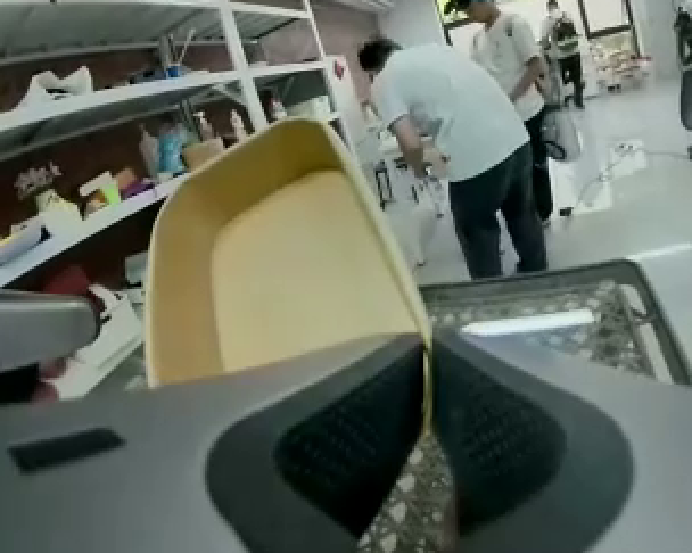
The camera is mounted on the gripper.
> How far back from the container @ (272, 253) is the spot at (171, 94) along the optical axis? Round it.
1.3m
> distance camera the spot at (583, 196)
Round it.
2.0m
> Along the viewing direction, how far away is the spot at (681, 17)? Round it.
1.1m
